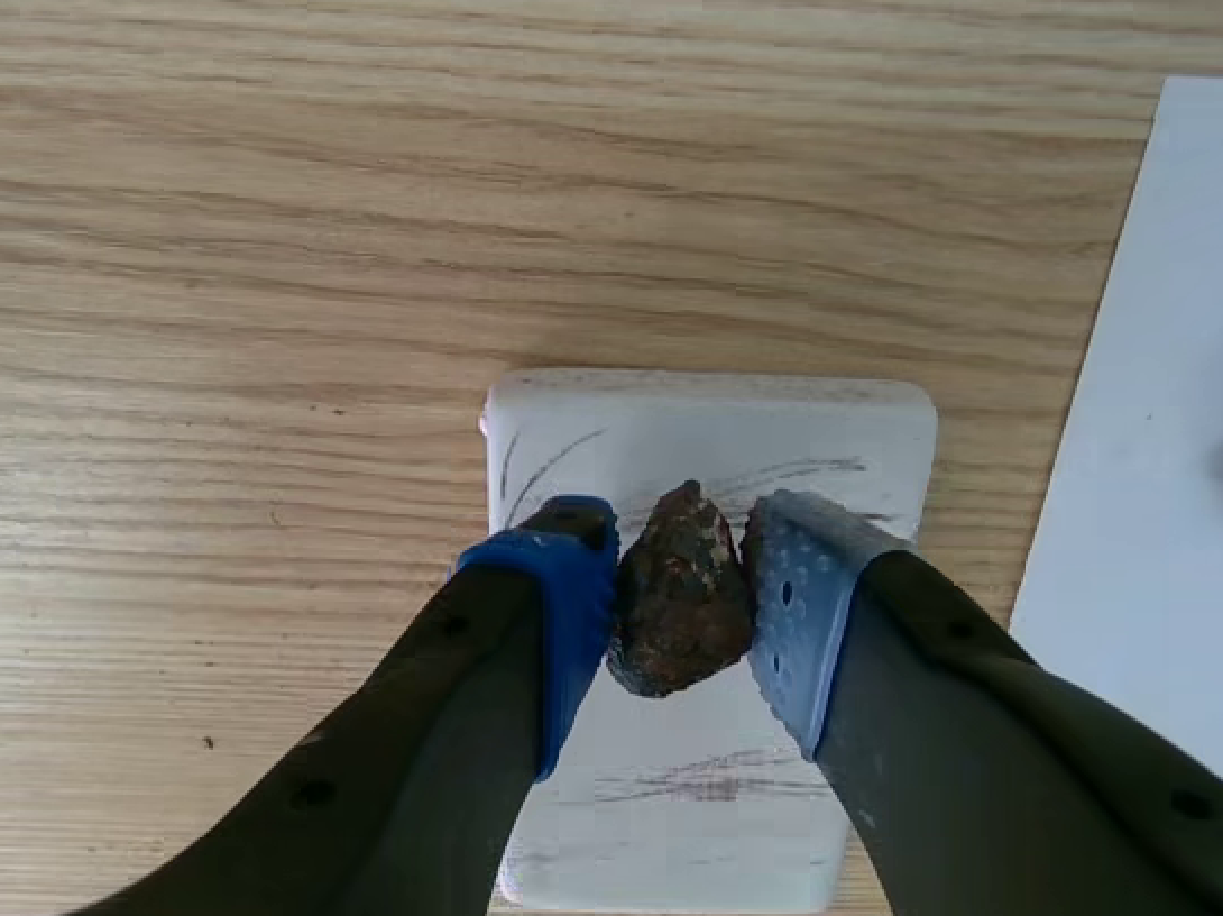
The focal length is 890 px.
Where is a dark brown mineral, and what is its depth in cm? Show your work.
Location: (681, 591)
Edges: (615, 589), (748, 589)
Size in pixels = 748 - 615 = 133 px
Actual size ≈ 2.0 cm
Distance = focal length × actual size / size in pixels = 890 × 2.0 / 133 = 13.4 cm
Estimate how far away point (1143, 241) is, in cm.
12.2
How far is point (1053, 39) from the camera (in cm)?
11.1
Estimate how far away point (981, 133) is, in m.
0.12
